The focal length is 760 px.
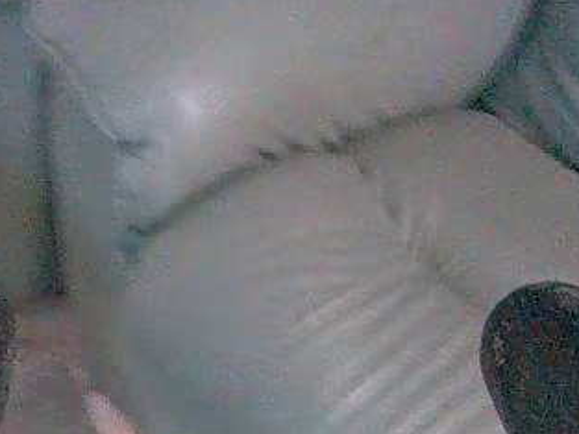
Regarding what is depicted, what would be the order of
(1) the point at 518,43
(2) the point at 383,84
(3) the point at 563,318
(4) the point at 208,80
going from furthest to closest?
(1) the point at 518,43
(2) the point at 383,84
(4) the point at 208,80
(3) the point at 563,318

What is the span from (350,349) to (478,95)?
1.590ft

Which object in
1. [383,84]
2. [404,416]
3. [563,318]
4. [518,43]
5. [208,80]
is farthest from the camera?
[518,43]

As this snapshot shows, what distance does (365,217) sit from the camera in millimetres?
650

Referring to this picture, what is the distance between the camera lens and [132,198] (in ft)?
1.911

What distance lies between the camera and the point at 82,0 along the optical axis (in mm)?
607

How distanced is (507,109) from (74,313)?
538 mm

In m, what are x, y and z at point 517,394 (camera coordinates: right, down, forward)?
(0.029, 0.023, 0.099)

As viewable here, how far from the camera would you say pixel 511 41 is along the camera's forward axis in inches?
35.78

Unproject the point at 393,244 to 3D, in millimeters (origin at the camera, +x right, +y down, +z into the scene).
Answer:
(85, 24, 640)

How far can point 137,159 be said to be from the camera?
567 mm

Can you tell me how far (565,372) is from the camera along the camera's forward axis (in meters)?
0.088

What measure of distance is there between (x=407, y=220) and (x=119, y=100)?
277 millimetres

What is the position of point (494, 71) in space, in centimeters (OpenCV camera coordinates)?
(23.4, -16.7, 91.3)

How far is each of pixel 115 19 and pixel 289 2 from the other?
0.161 metres

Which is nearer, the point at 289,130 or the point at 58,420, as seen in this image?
the point at 289,130

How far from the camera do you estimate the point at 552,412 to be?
0.091 m

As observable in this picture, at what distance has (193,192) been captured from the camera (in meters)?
0.604

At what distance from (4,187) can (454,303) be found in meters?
0.531

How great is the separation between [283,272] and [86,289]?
10.54 inches

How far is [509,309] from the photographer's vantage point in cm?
10.1

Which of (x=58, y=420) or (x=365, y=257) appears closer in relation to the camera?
(x=365, y=257)

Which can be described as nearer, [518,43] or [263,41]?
[263,41]
